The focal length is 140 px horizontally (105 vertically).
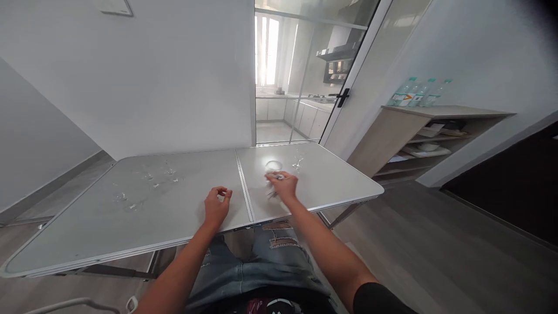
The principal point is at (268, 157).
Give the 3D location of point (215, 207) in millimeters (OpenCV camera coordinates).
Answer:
(-163, 203, 416)

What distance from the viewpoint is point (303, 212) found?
0.392 meters

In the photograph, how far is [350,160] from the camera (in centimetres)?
135.2

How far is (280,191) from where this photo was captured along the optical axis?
0.428m

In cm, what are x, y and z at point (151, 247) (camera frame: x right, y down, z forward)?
(-32.8, 33.5, 37.9)

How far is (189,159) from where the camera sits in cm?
72.5

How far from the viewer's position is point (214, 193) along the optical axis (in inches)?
17.19

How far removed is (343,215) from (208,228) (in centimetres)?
82.8

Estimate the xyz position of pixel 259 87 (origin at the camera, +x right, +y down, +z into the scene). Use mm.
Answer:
(-183, -2072, 3028)

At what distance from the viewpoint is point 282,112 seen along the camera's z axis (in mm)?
2994

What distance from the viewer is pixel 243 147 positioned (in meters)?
0.840

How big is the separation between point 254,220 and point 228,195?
143 millimetres

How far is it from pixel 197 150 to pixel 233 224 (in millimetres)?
518

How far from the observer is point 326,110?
195.0cm

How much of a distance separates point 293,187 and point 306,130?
2.192m

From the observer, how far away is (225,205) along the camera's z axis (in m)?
0.425
